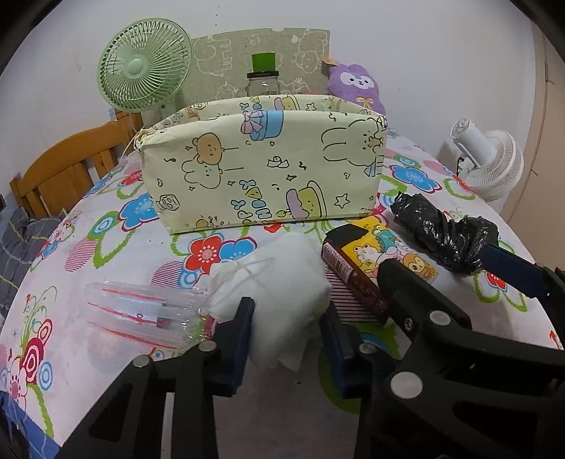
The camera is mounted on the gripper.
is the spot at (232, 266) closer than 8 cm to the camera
No.
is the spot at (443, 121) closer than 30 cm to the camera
No.
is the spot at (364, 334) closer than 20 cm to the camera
Yes.
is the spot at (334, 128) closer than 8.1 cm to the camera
No.
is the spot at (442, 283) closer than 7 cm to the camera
No.
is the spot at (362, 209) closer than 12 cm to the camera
No.
